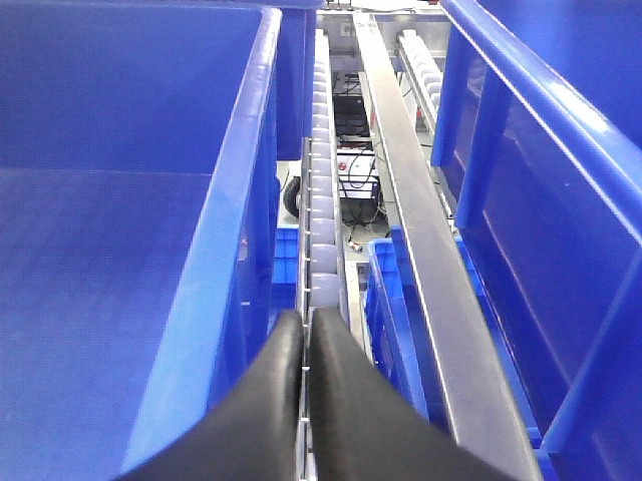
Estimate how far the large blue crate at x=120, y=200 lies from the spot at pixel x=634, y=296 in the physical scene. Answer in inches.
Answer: About 15.1 inches apart.
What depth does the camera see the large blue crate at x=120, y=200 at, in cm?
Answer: 43.7 centimetres from the camera.
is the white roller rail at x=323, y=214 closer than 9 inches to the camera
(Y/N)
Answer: N
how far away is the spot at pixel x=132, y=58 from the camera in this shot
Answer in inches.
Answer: 16.0 inches from the camera.
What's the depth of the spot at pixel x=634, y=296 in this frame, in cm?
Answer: The camera is 18.5 centimetres from the spot at pixel x=634, y=296.
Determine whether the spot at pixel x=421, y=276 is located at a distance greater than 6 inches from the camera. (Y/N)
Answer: Y
